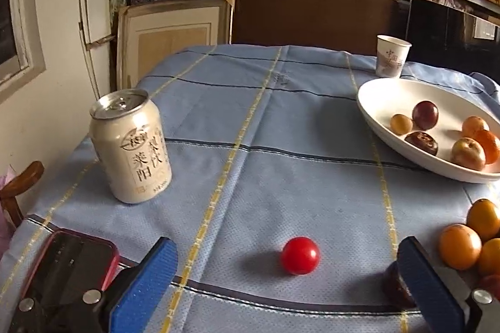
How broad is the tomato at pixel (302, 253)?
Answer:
About 27 mm, judging by the image.
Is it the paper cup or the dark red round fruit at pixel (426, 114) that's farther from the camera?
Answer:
The paper cup sits farther back.
